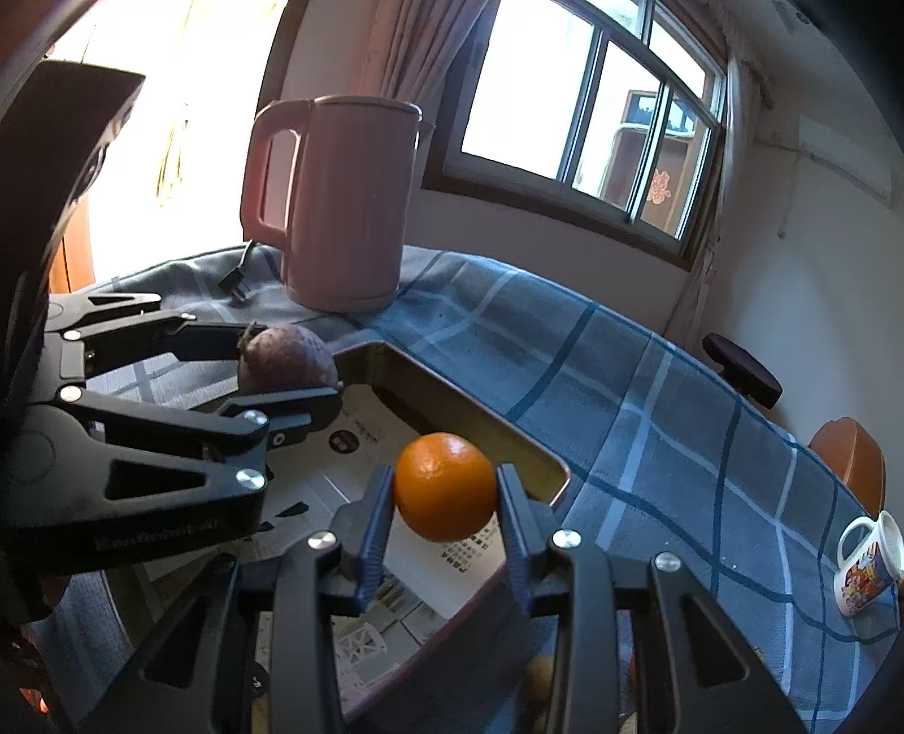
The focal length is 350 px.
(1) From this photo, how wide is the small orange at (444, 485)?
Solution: 1.3 inches
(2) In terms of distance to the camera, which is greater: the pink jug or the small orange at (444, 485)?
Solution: The pink jug
